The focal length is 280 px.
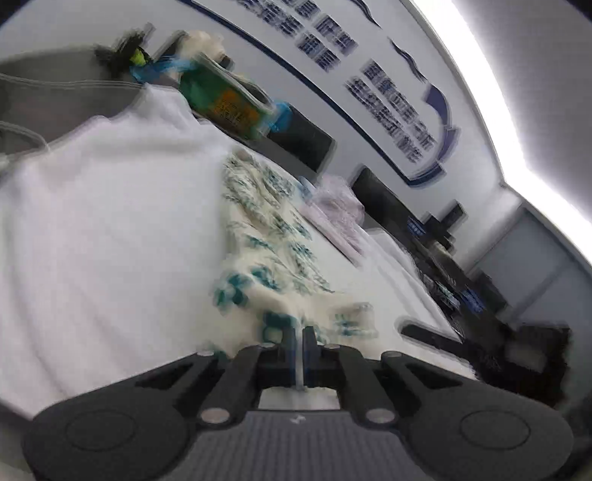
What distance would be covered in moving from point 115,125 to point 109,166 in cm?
9.7

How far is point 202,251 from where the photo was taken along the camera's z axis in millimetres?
286

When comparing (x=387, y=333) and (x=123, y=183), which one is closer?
(x=123, y=183)

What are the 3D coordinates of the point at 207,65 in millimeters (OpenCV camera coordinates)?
(-231, -469, 613)

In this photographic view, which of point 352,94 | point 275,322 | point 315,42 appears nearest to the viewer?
point 275,322

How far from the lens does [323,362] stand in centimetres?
9.9

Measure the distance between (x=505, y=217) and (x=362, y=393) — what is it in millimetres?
5099

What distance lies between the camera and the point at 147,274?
0.21m

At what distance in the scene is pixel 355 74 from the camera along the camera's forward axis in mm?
2568

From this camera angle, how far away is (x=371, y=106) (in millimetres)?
2838

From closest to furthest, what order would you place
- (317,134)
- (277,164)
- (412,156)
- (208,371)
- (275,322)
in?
(208,371)
(275,322)
(277,164)
(317,134)
(412,156)

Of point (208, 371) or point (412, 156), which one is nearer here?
point (208, 371)

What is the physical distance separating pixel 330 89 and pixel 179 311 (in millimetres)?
2951

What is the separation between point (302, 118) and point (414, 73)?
1948 millimetres

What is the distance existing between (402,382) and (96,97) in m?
0.63

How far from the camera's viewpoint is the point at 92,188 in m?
0.23

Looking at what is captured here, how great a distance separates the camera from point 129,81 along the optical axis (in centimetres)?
58.7

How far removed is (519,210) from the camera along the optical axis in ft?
11.65

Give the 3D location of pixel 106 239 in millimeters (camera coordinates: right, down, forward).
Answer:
(-163, -5, 203)

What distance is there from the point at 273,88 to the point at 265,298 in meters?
2.77

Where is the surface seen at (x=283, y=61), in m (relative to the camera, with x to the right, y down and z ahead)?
(-0.121, -1.739, 2.320)

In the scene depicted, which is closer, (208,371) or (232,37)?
(208,371)

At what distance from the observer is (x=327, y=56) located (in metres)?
2.39
